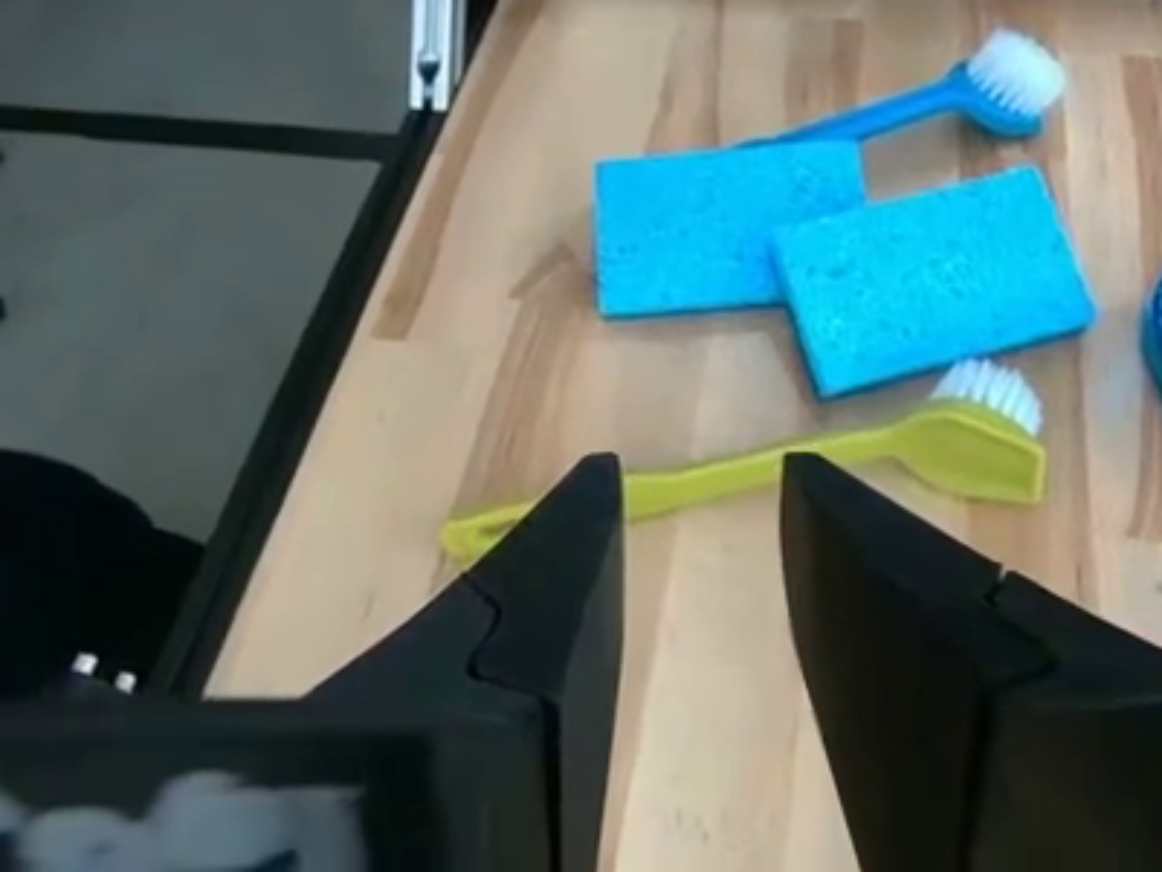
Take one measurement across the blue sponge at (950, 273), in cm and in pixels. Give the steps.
Actual size ≈ 10.3 cm
Edges: (794, 316), (1068, 242)
Size in the image = √((1068 − 794)² + (316 − 242)²) = 284 px
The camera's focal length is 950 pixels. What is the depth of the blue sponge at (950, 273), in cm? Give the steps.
Depth = focal length × actual size ÷ size in the image = 950 × 10.3 ÷ 284 = 34.5 cm
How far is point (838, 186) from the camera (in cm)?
36.2
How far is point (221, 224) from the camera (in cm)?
157.8
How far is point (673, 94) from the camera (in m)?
0.435
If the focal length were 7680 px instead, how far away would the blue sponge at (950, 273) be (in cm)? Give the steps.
Depth = focal length × actual size ÷ size in the image = 7680 × 10.3 ÷ 284 = 278.5 cm
